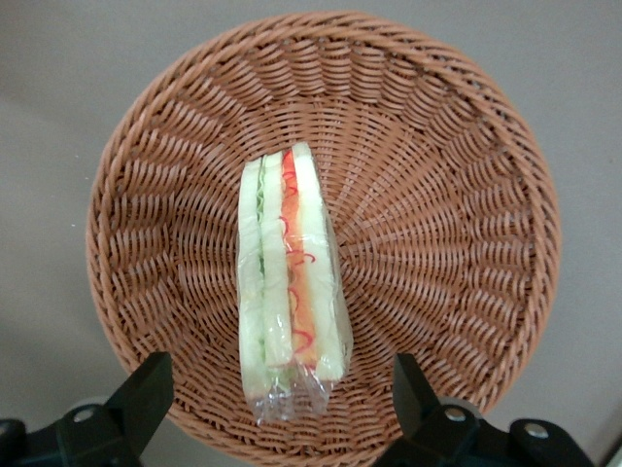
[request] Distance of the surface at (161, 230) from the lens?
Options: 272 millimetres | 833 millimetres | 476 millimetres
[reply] 272 millimetres
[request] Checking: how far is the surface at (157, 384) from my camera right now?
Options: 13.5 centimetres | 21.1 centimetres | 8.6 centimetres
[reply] 13.5 centimetres
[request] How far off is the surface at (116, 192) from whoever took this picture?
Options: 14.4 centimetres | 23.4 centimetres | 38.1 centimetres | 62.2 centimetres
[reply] 23.4 centimetres
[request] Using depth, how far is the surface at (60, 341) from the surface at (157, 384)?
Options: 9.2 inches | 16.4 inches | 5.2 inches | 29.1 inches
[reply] 9.2 inches
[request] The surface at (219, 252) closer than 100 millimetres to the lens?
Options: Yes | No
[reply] No
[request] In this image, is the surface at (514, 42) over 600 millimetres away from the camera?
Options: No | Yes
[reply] No
